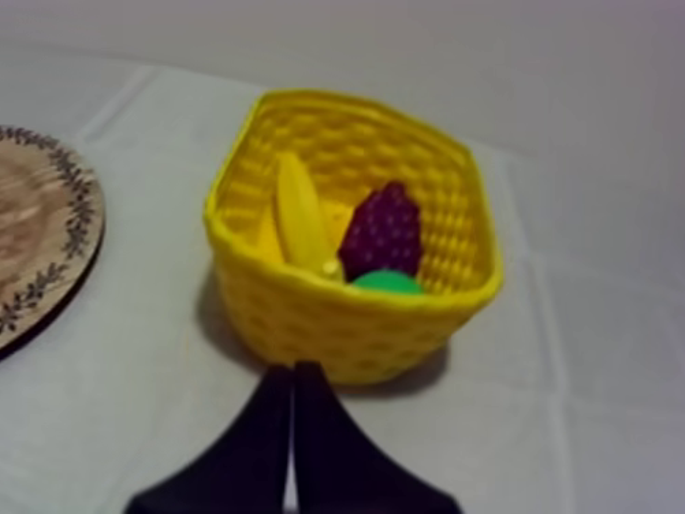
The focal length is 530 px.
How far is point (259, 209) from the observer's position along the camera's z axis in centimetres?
40.5

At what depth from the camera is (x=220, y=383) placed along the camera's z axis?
1.041 ft

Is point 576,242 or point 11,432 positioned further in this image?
point 576,242

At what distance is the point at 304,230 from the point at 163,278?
0.109 m

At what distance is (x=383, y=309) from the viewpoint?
265 mm

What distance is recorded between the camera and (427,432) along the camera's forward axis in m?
0.328

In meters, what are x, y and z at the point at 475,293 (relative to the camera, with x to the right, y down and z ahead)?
(0.072, 0.020, 0.282)

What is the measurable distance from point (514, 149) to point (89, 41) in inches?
22.49

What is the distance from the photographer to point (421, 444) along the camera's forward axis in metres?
0.321

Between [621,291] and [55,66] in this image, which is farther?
[55,66]

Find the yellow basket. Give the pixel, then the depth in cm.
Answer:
[248, 280], 27.4 cm

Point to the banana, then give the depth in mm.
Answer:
(300, 212), 405 mm

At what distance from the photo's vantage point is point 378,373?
1.047 feet

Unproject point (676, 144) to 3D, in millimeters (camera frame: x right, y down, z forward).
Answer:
(480, -161, 640)

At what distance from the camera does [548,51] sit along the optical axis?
1.898 ft

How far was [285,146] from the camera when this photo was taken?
431 mm

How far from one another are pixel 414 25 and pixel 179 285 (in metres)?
0.407

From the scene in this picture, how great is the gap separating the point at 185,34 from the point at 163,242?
326mm

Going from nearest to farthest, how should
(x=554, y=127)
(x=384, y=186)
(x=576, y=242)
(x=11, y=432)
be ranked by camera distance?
(x=11, y=432) < (x=384, y=186) < (x=576, y=242) < (x=554, y=127)

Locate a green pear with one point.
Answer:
(388, 282)
